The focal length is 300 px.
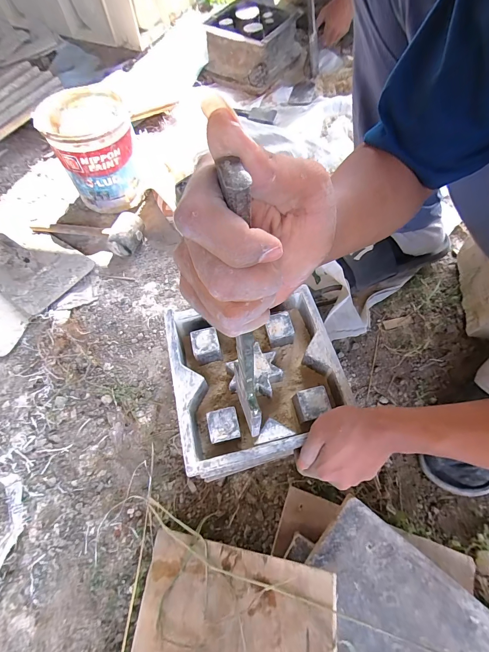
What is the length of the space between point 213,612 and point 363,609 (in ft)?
0.571

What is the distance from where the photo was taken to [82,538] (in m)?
0.450

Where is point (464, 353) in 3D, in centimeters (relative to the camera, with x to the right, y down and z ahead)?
(39.0, 4.8, 54.0)

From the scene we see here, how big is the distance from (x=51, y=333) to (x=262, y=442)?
449 mm

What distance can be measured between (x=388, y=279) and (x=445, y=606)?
49.3 cm

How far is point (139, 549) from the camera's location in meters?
0.436

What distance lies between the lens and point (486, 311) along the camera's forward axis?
19.88 inches

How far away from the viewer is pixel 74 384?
0.544m

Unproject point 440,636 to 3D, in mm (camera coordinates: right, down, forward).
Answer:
(215, 341, 333)

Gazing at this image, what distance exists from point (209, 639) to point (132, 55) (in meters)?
1.478

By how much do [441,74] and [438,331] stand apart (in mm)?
441

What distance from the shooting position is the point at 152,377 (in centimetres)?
55.4

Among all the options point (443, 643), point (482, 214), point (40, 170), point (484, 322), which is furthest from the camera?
point (40, 170)

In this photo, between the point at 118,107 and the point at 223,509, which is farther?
the point at 118,107

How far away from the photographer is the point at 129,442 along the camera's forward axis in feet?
1.657

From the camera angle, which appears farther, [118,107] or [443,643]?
[118,107]

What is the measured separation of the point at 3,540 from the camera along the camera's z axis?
442 mm

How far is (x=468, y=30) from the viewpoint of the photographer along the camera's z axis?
0.206 meters

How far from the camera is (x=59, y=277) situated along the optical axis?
647 millimetres

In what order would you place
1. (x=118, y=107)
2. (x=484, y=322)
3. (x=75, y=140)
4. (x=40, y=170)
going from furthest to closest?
(x=40, y=170) > (x=118, y=107) > (x=75, y=140) > (x=484, y=322)

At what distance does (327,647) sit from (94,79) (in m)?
1.372

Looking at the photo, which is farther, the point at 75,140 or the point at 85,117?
the point at 85,117

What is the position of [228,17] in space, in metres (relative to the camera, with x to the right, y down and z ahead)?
(-0.051, -0.951, 0.937)
